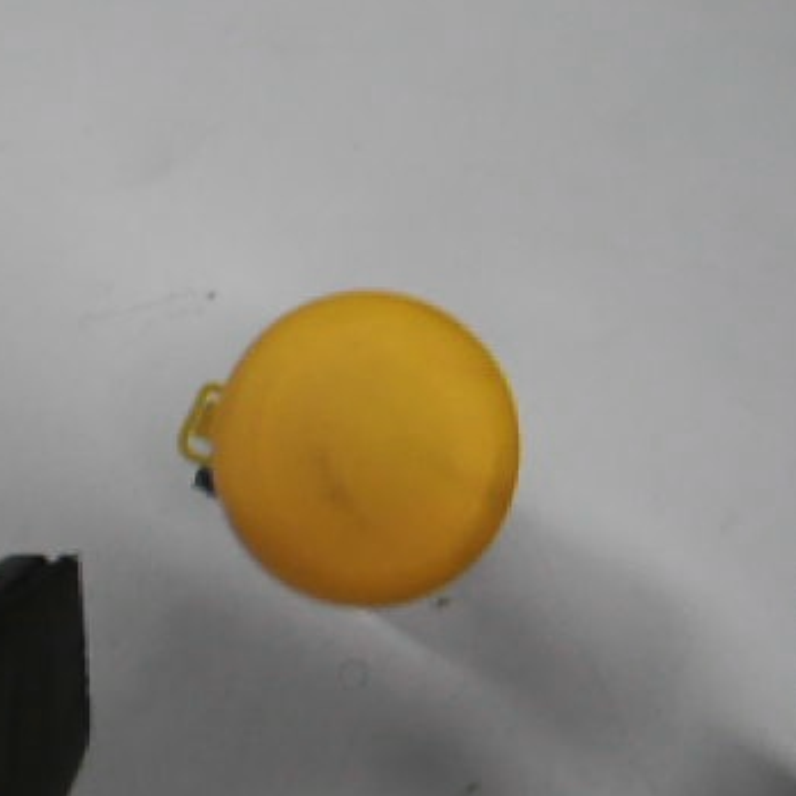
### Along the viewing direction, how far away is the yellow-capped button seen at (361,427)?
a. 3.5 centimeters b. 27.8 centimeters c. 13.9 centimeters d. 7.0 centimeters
c

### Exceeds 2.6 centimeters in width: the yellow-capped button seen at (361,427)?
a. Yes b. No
a

